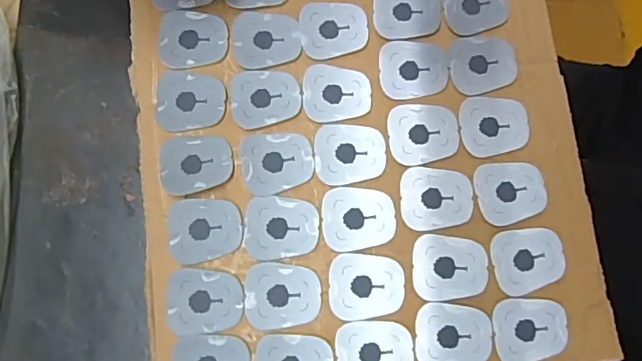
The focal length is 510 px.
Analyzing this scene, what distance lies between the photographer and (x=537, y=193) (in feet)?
0.908

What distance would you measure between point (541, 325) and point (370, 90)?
0.507ft

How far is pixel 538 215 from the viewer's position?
274 millimetres

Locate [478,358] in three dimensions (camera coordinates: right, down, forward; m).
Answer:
(0.080, 0.091, 0.259)

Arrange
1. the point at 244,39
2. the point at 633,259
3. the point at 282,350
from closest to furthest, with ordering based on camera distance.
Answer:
the point at 282,350, the point at 244,39, the point at 633,259

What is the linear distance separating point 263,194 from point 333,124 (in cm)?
5.4

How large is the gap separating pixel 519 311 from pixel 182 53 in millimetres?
231

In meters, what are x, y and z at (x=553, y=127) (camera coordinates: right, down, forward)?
(0.133, -0.030, 0.290)

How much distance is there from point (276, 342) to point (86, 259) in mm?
112

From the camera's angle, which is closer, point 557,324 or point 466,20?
point 557,324

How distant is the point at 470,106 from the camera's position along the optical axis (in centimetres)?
28.5

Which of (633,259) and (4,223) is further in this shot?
(633,259)

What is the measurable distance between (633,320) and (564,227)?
0.154 m

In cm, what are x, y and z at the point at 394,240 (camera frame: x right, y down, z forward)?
(3.9, 3.2, 26.9)

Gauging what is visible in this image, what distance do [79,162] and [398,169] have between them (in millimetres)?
177

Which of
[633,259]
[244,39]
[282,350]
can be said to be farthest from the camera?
[633,259]

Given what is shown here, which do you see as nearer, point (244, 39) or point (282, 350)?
point (282, 350)

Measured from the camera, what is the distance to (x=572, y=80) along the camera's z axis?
49.7 centimetres

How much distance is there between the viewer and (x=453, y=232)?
271 millimetres

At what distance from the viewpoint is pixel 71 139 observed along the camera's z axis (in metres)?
0.284

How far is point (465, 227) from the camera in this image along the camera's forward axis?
27.2 centimetres

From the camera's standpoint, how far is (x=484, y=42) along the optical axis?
11.59 inches

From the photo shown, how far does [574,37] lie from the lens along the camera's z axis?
46.19 inches
